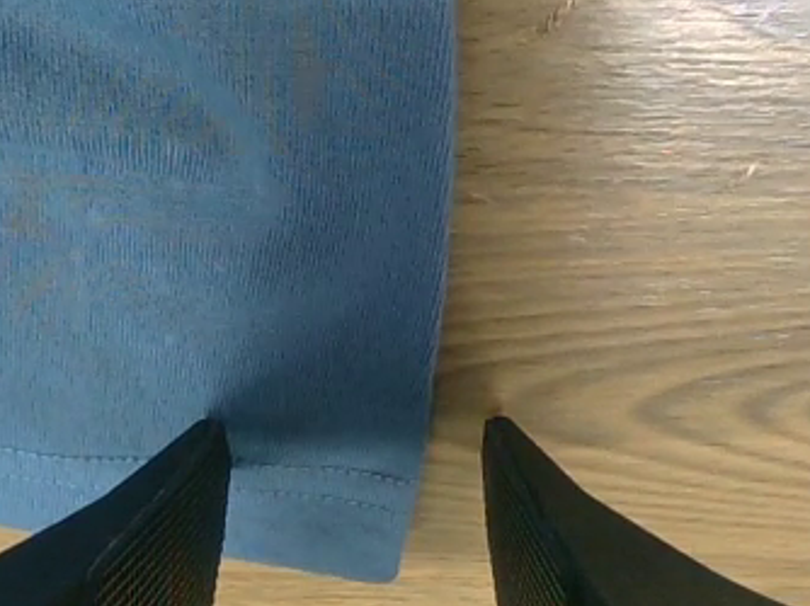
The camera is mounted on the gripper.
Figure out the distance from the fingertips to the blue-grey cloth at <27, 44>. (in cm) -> 7.3
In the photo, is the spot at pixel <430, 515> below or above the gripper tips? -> below
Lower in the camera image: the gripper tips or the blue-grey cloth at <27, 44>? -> the gripper tips
